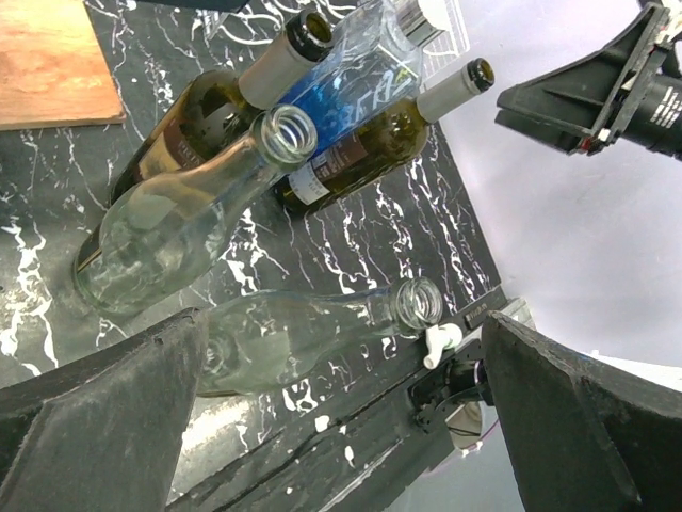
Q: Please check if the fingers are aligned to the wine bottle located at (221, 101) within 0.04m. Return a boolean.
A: false
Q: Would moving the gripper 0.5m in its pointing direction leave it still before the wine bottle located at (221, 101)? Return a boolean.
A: false
